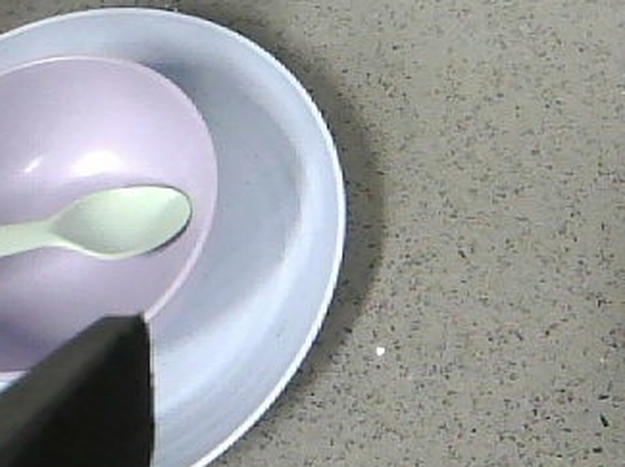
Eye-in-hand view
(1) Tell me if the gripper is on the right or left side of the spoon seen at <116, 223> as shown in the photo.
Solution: Right.
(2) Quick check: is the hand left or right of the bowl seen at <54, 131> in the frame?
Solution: Right.
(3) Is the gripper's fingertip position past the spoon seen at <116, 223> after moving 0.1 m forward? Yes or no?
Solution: No.
